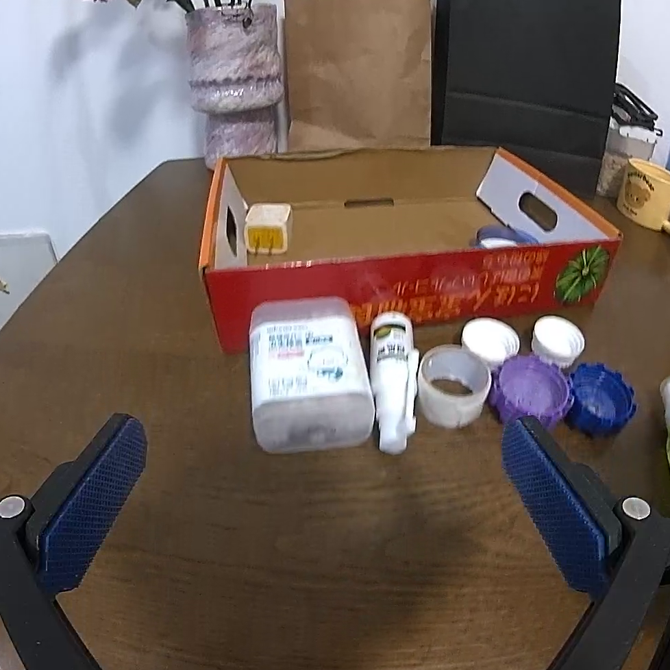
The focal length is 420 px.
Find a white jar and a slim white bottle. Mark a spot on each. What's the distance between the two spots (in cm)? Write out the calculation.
White jar: pixel (309, 383), depth ≈ 20.9 cm
Slim white bottle: pixel (392, 377), depth ≈ 23.1 cm
Difference in the image plane ≈ 4.6 cm
Depth difference = 23.1 - 20.9 = 2.2 cm
Total distance = √(difference in the image plane² + depth difference²) = √(4.6² + 2.2²) = 5.1 cm
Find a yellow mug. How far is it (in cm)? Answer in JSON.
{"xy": [651, 195], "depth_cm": 43.8}
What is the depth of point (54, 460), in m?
0.205
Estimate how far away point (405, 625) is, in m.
0.142
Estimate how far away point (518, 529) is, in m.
0.175
